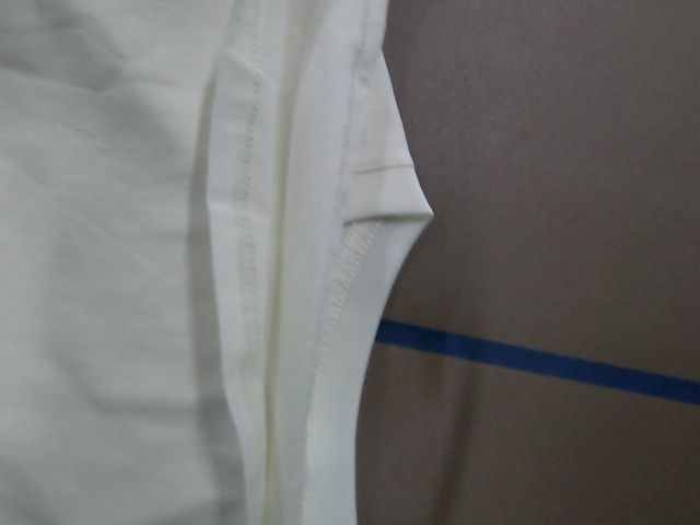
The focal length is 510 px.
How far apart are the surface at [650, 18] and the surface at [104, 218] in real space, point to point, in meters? 0.256
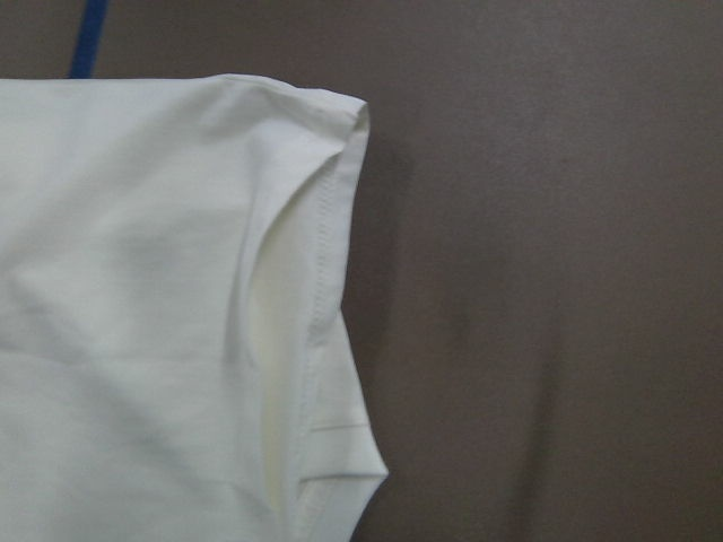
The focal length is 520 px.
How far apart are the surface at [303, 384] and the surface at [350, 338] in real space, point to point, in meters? 0.030
